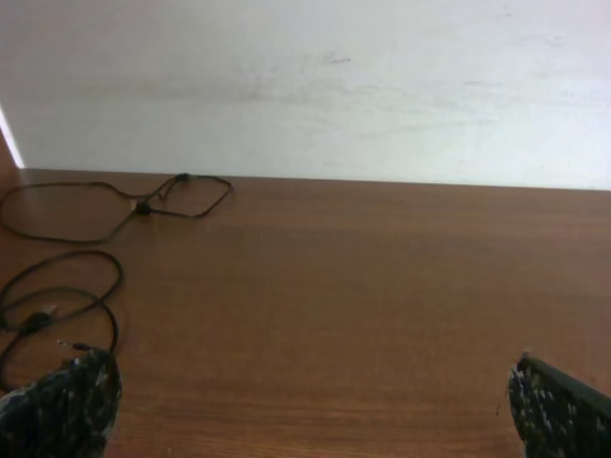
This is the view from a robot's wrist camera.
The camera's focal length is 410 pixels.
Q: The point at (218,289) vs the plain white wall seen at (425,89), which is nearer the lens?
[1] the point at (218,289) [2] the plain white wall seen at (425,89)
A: [1]
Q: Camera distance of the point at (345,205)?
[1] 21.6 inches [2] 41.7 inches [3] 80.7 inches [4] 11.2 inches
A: [1]
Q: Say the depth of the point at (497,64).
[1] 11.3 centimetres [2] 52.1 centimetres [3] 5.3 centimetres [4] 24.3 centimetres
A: [2]
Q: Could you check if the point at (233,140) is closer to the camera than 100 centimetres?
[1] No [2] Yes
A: [2]
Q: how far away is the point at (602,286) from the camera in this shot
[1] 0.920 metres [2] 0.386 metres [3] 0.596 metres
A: [2]
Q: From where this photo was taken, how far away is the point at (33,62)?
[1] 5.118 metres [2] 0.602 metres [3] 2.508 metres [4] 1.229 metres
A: [2]
